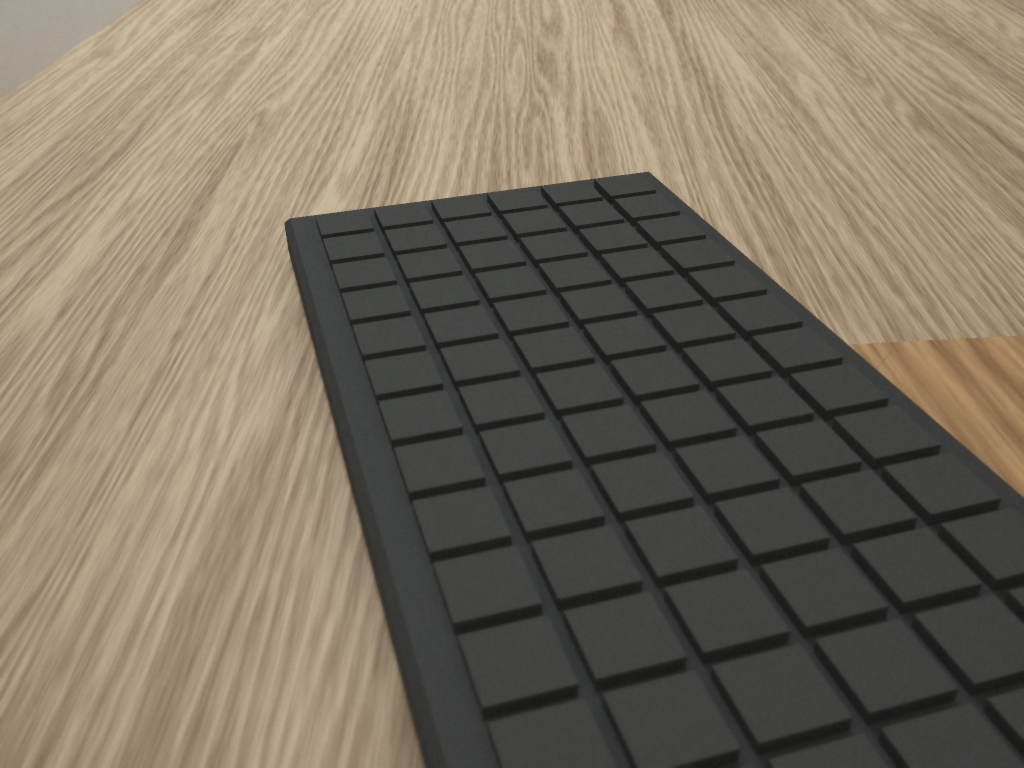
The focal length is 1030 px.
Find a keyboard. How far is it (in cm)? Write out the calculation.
Pixel: (652, 498)
Endpoints: (347, 470), (992, 470)
Size in pixels = 992 − 347 = 645 px
Real size ≈ 13.6 cm
Distance from the camera = focal length × real size / size in pixels = 1030 × 13.6 / 645 = 21.7 cm
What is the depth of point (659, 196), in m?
0.336
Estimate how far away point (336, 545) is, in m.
0.220
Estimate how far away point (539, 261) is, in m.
0.299
